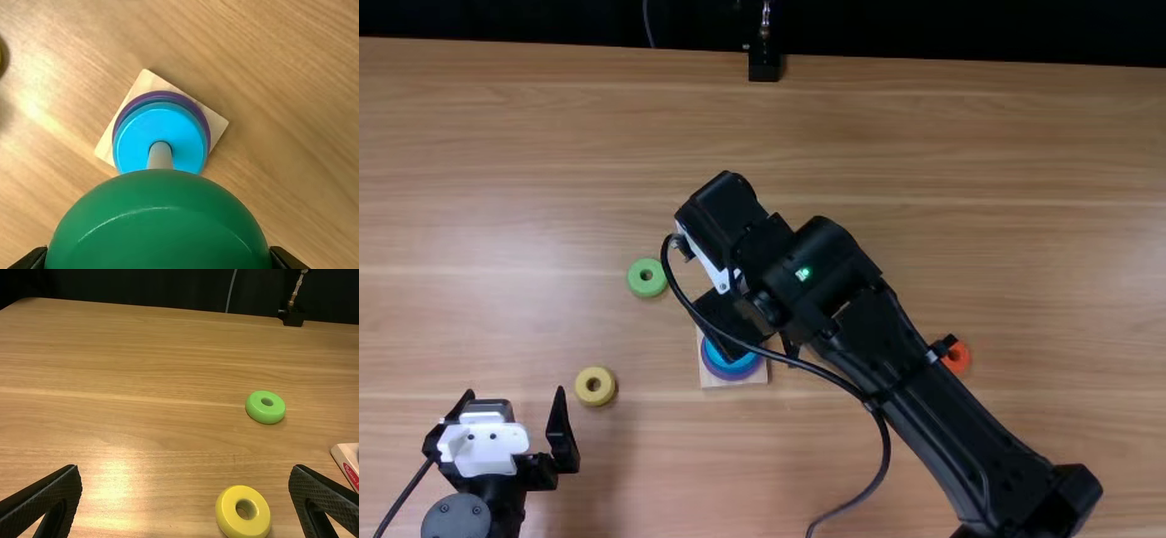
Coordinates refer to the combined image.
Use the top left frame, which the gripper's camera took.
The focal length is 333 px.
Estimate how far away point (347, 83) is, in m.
0.288
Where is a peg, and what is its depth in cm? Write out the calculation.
Pixel: (160, 157)
Endpoints: (149, 154), (172, 155)
Size in pixels = √((172 − 149)² + (155 − 154)²) = 23 px
Actual size ≈ 1.3 cm
Distance = focal length × actual size ÷ size in pixels = 333 × 1.3 ÷ 23 = 18.8 cm
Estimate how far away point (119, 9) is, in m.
0.277
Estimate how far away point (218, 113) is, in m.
0.293
